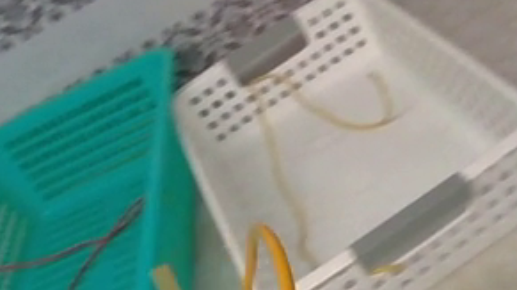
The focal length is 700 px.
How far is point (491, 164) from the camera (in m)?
0.41
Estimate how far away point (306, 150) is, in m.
0.62
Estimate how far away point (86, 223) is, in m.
0.71
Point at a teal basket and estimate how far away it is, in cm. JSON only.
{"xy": [48, 180], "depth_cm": 74.1}
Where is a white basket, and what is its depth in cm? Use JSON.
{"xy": [420, 228], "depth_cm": 41.7}
